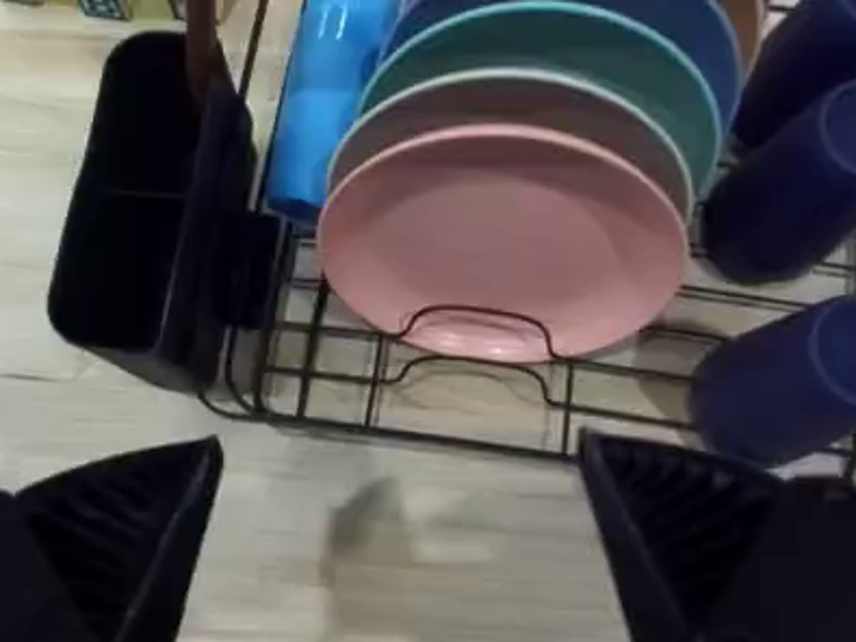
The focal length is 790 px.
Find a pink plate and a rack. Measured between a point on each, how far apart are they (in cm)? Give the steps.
Pink plate: pixel (501, 217), depth ~ 37.7 cm
Rack: pixel (328, 378), depth ~ 46.0 cm
Gap across the image ~ 11.7 cm
Depth gap = 46.0 - 37.7 = 8.3 cm
Total distance = sqrt(gap across the image**2 + depth gap**2) = sqrt(11.7**2 + 8.3**2) = 14.3 cm
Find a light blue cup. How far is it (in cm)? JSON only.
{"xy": [319, 63], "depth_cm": 41.3}
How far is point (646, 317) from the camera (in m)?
0.40
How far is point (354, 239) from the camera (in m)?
0.40
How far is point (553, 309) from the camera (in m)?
0.42
